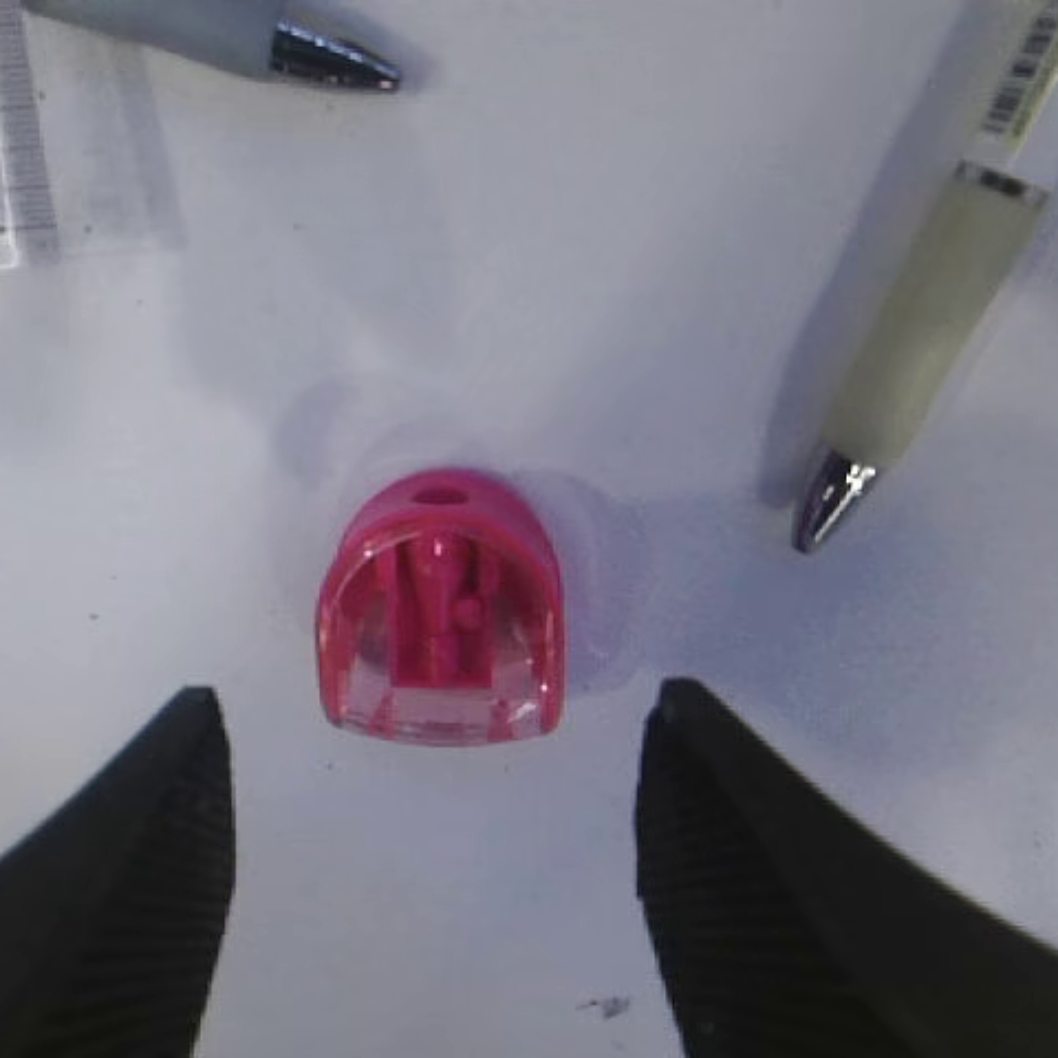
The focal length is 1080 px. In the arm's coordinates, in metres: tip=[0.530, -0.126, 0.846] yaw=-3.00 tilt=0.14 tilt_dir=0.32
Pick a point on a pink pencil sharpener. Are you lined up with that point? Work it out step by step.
Pink pencil sharpener: pixel (439, 607)
Where the gripper would land: (456, 563)
Error right in the picture ≈ -0.002 m
Error up in the picture ≈ -0.008 m
Picture right, in the arm's axes = (cos(yaw), sin(yaw)) = (cos(-3.00), sin(-3.00)) = (-0.990, -0.141)
Picture up, in the arm's axes = (-sin(yaw), cos(yaw)) = (0.141, -0.990)
Move = error right * picture right + error up * picture up = -0.002 * (-0.990, -0.141) + (-0.008) * (0.141, -0.990) = (0.001, 0.008) m
Goal = tip + move = (0.530, -0.126) + (0.001, 0.008) = (0.531, -0.118) m
Distance to move = sqrt(0.001^2 + 0.008^2) = 0.008 m
Lined up (within 0.02 m)? 0.008 < 0.02, so yes
